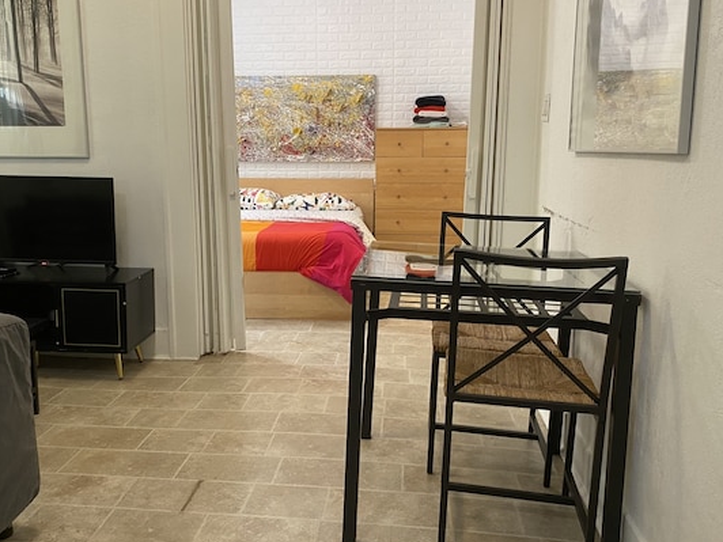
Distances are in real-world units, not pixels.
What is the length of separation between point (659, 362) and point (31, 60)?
3.36 metres

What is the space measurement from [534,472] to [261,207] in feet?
13.1

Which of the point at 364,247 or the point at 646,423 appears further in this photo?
the point at 364,247

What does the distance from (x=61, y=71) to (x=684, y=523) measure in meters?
3.44

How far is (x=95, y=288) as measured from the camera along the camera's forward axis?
125 inches

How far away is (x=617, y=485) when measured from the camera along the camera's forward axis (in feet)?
6.07

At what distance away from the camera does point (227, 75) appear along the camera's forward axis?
341 centimetres

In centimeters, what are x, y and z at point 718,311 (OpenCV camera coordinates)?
(75, 8, 137)

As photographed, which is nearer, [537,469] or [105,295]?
[537,469]

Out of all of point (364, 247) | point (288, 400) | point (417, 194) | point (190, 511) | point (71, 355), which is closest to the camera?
point (190, 511)

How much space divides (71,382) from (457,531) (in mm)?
2189

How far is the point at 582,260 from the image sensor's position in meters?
1.59

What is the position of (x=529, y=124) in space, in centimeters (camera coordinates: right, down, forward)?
(85, -75, 325)

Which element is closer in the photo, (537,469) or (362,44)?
(537,469)

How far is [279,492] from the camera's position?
2245mm

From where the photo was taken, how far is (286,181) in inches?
248

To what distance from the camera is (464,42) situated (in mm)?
6010

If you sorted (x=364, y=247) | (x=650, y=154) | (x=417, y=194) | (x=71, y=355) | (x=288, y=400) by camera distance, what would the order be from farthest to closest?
(x=417, y=194)
(x=364, y=247)
(x=71, y=355)
(x=288, y=400)
(x=650, y=154)

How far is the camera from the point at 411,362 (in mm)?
3653

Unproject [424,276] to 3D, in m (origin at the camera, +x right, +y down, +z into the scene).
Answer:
(0.19, 0.02, 1.96)

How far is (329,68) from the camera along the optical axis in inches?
241

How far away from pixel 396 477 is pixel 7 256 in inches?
97.1

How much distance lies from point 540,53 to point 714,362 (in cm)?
221
